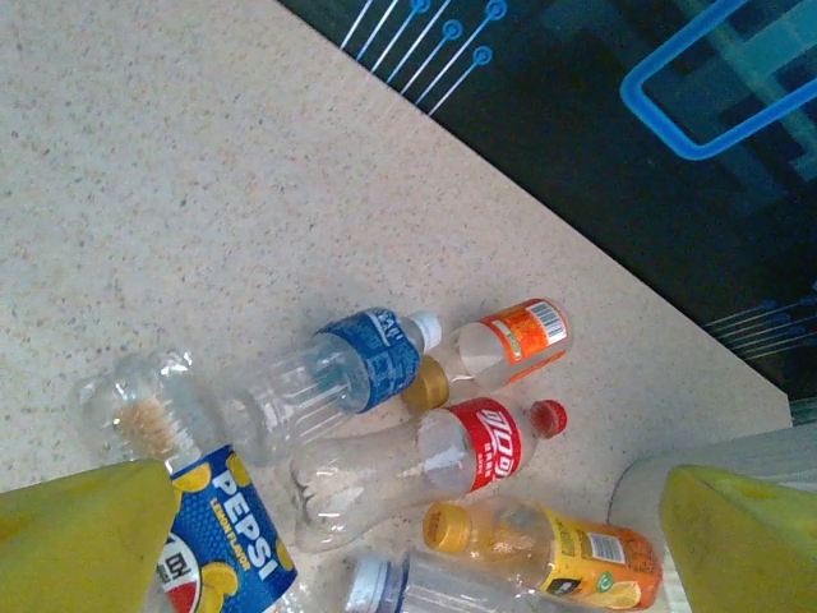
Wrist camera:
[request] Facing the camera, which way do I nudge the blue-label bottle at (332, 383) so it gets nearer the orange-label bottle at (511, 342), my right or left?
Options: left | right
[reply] left
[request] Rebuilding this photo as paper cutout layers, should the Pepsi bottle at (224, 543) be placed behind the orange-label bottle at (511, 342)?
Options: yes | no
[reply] no
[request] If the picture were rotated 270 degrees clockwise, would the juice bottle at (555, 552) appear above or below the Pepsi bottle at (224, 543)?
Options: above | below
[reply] above
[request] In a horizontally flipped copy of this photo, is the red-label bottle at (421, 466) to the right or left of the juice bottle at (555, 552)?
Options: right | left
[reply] right
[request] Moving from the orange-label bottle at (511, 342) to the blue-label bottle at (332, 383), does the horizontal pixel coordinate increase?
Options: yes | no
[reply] no
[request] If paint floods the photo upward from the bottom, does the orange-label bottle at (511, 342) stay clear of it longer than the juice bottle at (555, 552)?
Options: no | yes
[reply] yes
